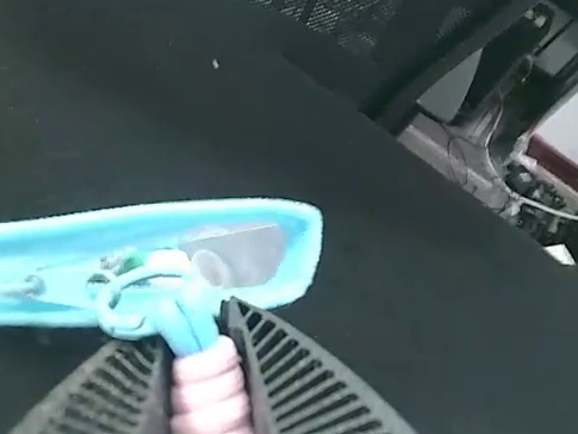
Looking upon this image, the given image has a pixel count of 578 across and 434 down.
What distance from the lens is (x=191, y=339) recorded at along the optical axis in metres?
0.108

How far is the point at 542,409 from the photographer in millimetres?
385

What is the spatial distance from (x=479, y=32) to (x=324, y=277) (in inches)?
11.40

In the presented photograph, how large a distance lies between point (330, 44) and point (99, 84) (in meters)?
0.248

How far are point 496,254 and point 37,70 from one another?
1.242 ft

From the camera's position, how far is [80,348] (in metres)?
0.298

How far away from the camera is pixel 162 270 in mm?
122

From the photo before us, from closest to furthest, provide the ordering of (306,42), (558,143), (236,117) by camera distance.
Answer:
(236,117) < (306,42) < (558,143)

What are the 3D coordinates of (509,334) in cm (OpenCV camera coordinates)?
(16.0, 8.5, 40.8)

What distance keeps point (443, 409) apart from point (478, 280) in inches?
4.24

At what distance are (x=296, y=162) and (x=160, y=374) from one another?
0.333 m

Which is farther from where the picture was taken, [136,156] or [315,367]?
[136,156]

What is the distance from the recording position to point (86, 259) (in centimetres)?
12.9

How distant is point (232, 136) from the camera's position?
41.6cm

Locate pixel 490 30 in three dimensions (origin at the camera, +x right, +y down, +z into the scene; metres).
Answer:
(0.182, -0.169, 0.507)

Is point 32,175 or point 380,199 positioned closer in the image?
point 32,175

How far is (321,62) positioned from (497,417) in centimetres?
36.7

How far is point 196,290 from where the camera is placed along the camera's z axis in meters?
0.113

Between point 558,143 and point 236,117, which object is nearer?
point 236,117

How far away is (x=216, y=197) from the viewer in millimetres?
384

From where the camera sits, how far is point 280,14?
53.1cm

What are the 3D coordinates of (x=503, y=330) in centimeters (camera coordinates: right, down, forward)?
(15.5, 8.3, 40.7)

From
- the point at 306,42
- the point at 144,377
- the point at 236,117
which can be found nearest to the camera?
the point at 144,377
